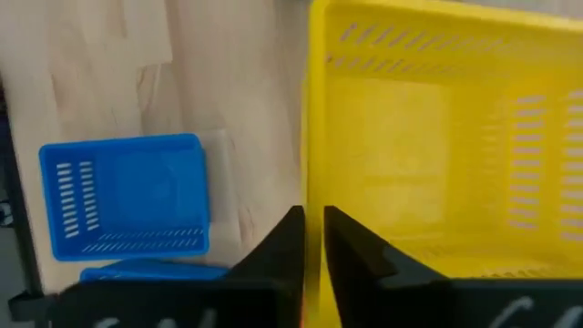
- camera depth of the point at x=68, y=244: 29.0cm.
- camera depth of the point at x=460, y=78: 17.3cm.
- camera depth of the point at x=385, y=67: 15.7cm.
